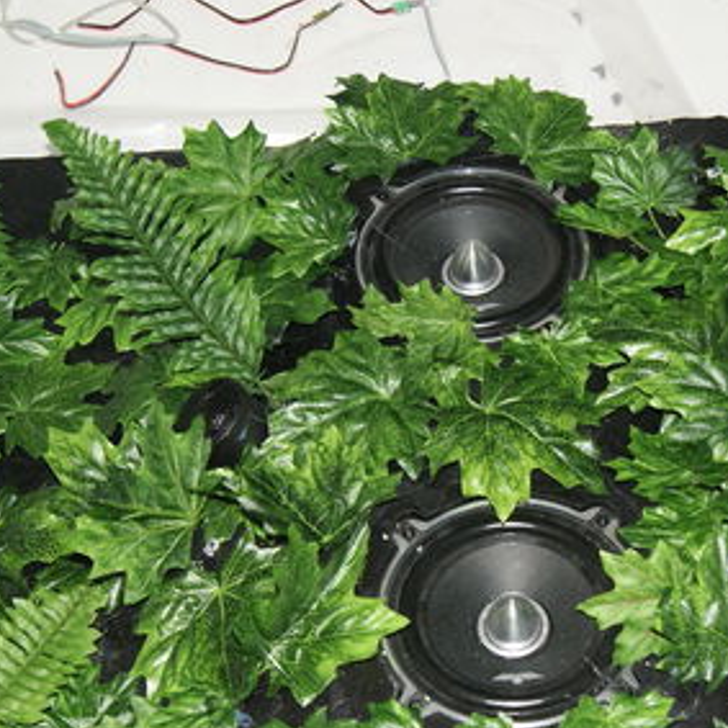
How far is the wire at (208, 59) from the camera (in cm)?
143.1
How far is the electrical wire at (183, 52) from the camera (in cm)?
143.1
